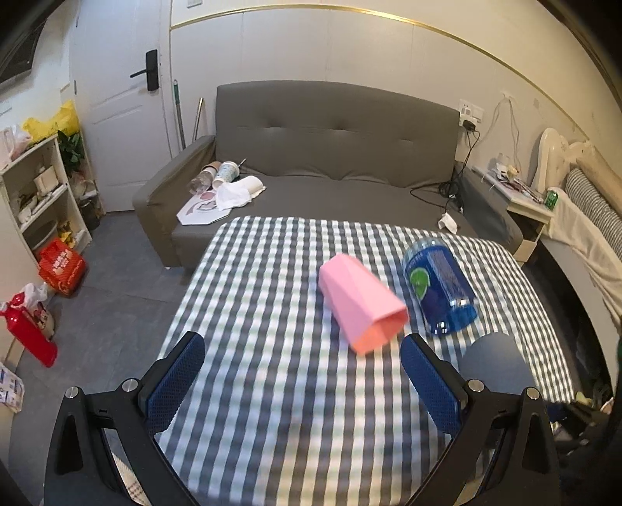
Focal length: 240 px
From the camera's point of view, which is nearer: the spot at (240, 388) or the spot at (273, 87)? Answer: the spot at (240, 388)
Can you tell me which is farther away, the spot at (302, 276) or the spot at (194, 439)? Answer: the spot at (302, 276)
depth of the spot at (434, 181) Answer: 98.2 centimeters
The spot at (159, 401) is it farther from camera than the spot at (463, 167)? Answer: no
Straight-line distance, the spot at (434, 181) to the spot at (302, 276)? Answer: 102.4 centimeters
